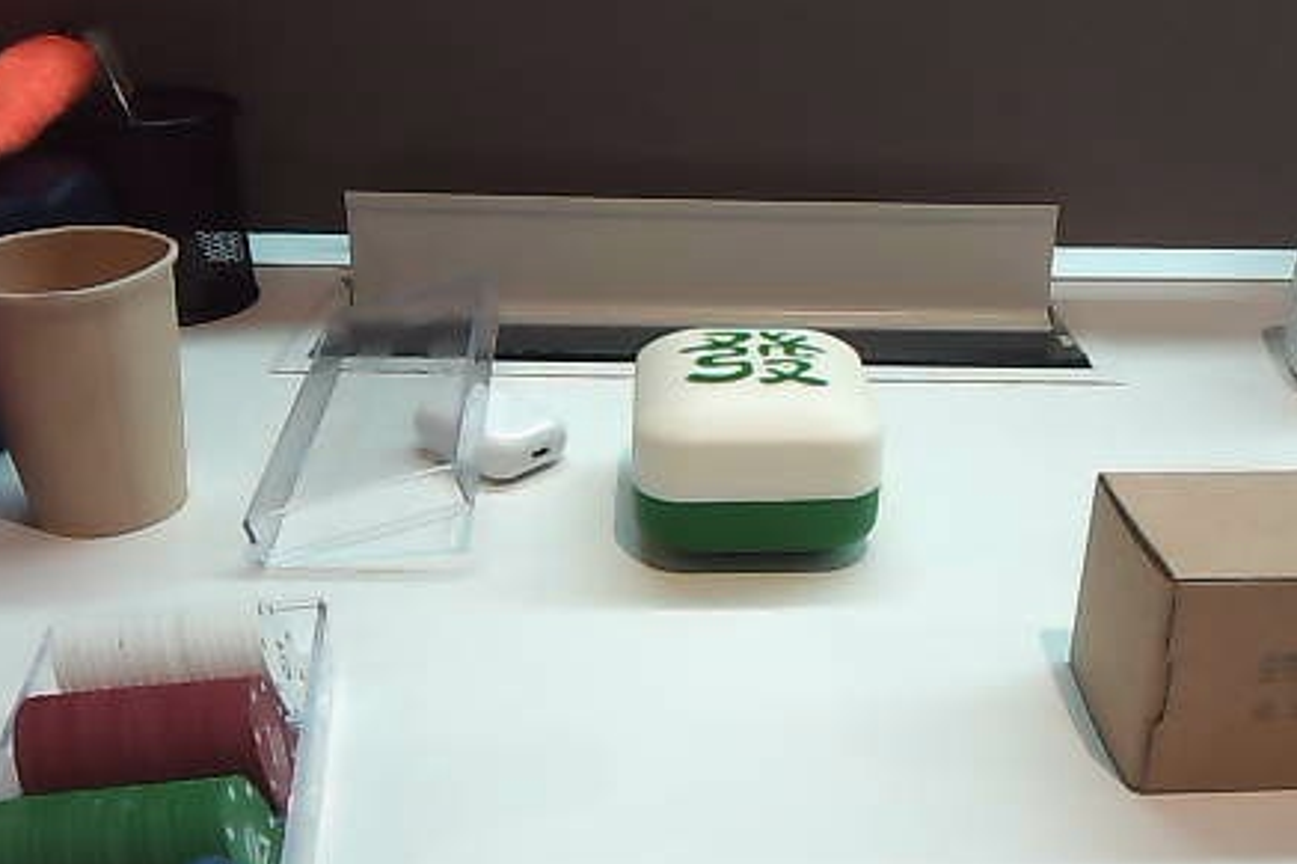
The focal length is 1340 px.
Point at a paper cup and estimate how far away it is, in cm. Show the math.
Location: (66, 304)
Edges: (56, 230), (69, 536)
Span in the image = √((69 - 56)² + (536 - 230)²) = 306 px
True span ≈ 10.8 cm
Depth = focal length × true span / span in the image = 1340 × 10.8 / 306 = 47.3 cm
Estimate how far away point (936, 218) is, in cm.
70.5
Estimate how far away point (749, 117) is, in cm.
71.7
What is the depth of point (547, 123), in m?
0.72
